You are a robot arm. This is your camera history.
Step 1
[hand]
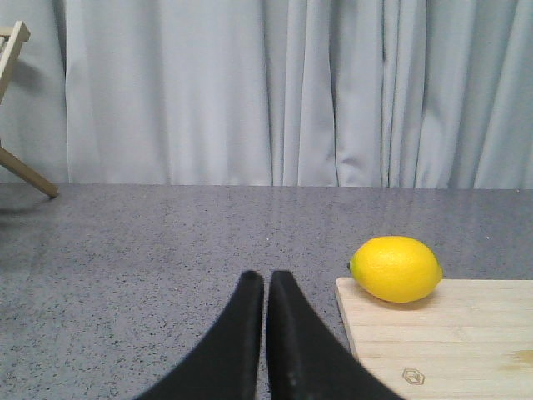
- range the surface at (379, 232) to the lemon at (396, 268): 0.216 meters
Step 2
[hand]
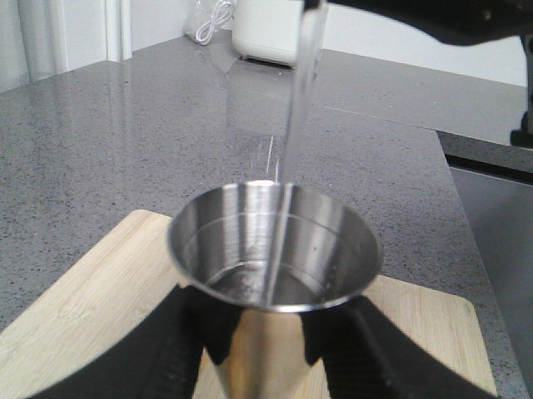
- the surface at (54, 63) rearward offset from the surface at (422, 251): 0.291 meters
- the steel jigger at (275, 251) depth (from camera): 0.117 meters
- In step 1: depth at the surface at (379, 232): 0.610 meters
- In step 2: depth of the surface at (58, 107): 0.566 meters
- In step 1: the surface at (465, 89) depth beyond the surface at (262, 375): 0.352 meters
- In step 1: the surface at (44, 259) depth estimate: 0.521 meters
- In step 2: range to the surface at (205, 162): 0.490 meters
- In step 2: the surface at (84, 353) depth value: 0.227 meters
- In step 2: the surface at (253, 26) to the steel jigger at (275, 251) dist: 0.901 meters
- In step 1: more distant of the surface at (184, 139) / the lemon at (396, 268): The surface at (184, 139)
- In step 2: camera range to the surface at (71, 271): 0.279 meters
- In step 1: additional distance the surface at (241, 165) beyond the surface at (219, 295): 0.295 meters
